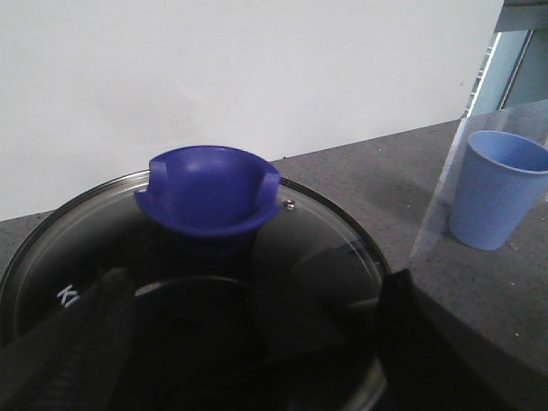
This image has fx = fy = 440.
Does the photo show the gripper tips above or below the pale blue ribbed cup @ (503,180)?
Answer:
Below.
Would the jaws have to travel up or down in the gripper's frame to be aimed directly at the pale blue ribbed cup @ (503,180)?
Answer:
Down.
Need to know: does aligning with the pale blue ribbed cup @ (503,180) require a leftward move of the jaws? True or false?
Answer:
False.
